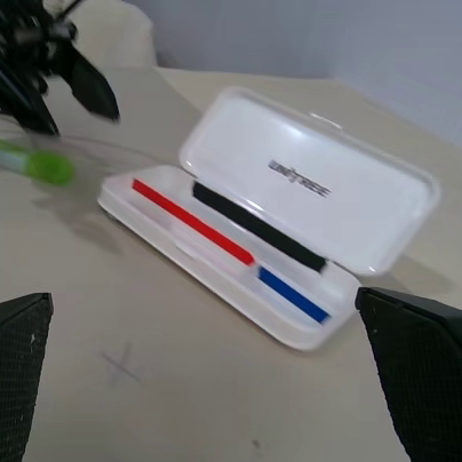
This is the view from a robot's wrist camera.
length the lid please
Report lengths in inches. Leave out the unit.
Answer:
7.6
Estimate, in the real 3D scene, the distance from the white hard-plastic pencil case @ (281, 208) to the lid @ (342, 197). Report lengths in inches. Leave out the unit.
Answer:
1.7
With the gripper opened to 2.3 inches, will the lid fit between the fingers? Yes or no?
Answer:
no
